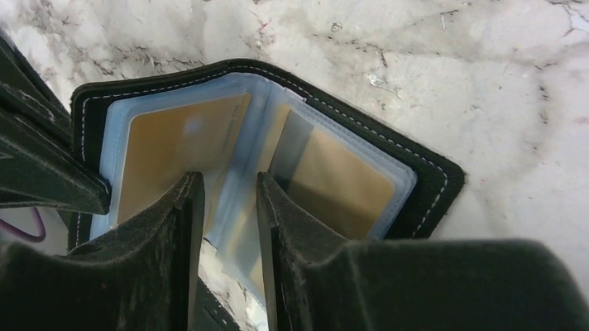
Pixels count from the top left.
Is the card holder at 231,120 within a radius of 0.01 m around the gripper fingertips?
no
Are the gripper and the gold credit card at 182,138 aligned to within 0.01 m?
no
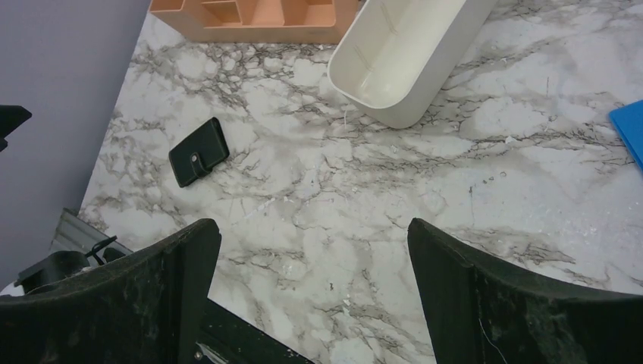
Is the card holder at 199,152 within a radius of 0.2 m around the gripper fingertips?
no
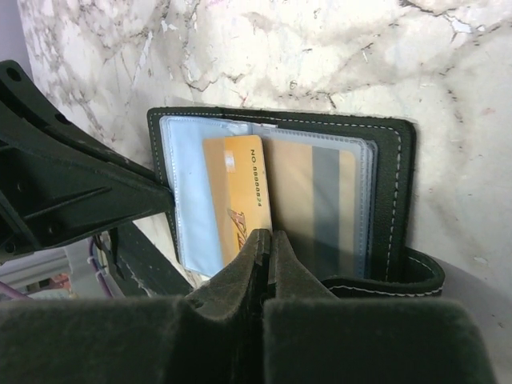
Is the card holder at 406,275 within a radius of 0.083 m around the gripper fingertips?
yes
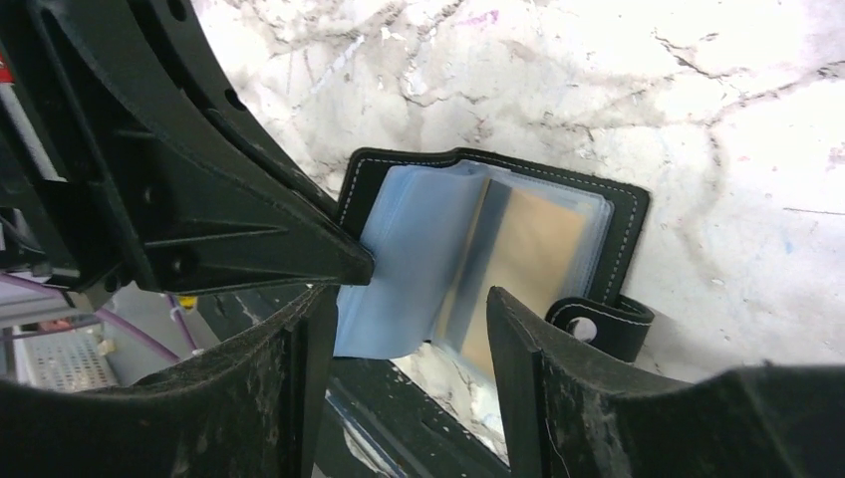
Is the card holder at 383,338 within a radius of 0.025 m around the gripper fingertips?
no
